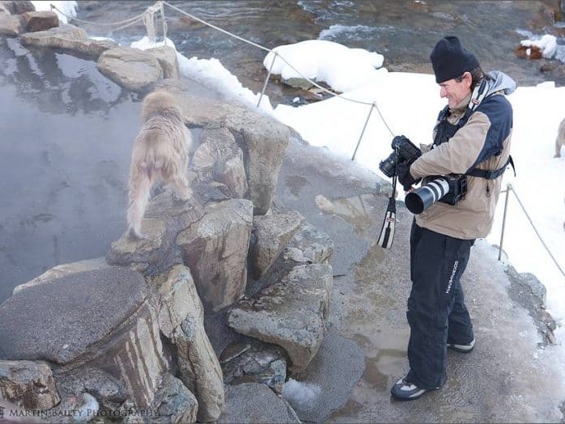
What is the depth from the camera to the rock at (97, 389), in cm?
273.2
